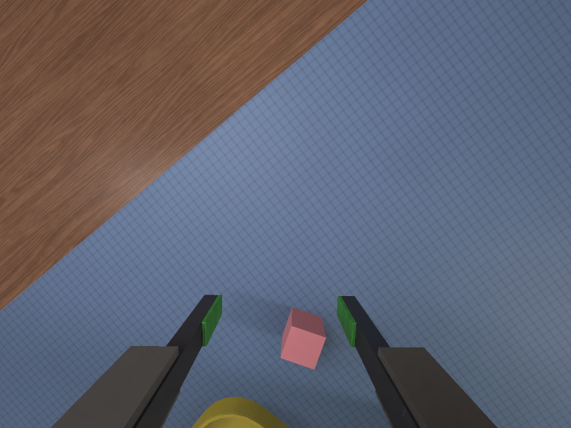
Depth comparison of the surface at (3, 88) and the cube at (302, 338): the farther is the surface at (3, 88).
From the lens, the surface at (177, 158) is about 111.9 cm away.
From the camera's viewpoint, the closer of the surface at (544, 70) and the surface at (195, 122) is the surface at (544, 70).
The direct distance between the surface at (177, 158) and the cube at (302, 338) works out to 116.3 cm.
The surface at (92, 45) sits 109.5 cm from the camera.
From the look of it, the surface at (483, 348) is 23.3 cm from the camera.
The actual distance between the surface at (544, 70) and the surface at (195, 122) is close to 119.2 cm.
From the look of it, the surface at (107, 259) is 24.6 cm from the camera.
